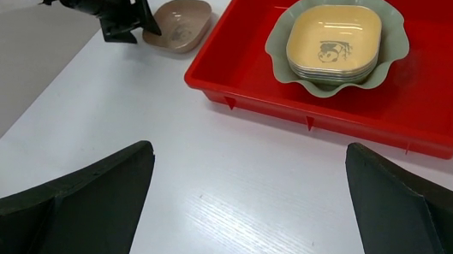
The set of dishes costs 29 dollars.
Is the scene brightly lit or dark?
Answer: Brightly lit
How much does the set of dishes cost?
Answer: The set of dishes costs 29 dollars.
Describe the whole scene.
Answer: A white table holds a red plastic bin with a wavy-edged pale green dish and a stack of square dishes inside it. A brownish dish sits on the table near the top, next to a black gripper-like object. Two dark gripper fingers reach in from the lower corners.
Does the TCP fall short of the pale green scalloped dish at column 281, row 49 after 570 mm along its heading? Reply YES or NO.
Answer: NO
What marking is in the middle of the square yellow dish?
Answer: A grey printed design
